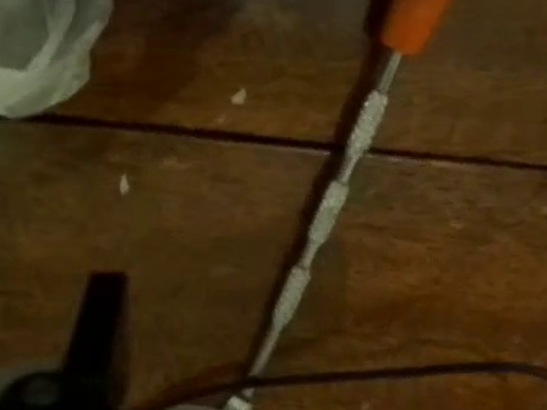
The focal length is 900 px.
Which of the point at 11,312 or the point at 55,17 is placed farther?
the point at 11,312

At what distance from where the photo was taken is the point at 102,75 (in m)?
0.239

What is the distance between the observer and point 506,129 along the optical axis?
0.265m

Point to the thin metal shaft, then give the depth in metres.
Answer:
[320,231], 0.259 metres

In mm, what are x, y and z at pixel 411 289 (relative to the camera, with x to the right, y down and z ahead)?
(41, 26, 276)

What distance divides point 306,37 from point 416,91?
36 mm

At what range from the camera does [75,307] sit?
0.258 metres

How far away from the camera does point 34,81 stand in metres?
0.221

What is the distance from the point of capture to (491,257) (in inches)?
10.91

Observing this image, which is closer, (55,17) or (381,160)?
(55,17)

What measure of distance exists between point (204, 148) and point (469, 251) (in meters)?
0.087

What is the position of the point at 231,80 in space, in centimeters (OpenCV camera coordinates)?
(-1.2, -3.4, 24.6)

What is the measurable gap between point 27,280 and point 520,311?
0.493 ft

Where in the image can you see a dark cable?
(447, 369)

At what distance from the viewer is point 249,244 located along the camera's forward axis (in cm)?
26.2

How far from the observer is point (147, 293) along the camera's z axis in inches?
10.27

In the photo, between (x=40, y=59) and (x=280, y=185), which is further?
(x=280, y=185)

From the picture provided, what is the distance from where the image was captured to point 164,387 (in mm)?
271

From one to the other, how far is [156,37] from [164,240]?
2.28 inches
